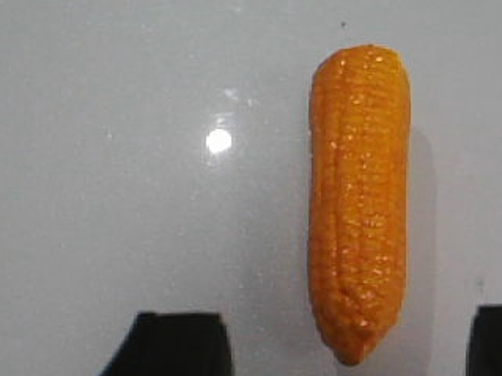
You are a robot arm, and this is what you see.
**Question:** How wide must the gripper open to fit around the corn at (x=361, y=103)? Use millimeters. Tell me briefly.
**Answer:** A grasp on the corn at (x=361, y=103) requires a jaw opening of about 37 mm.

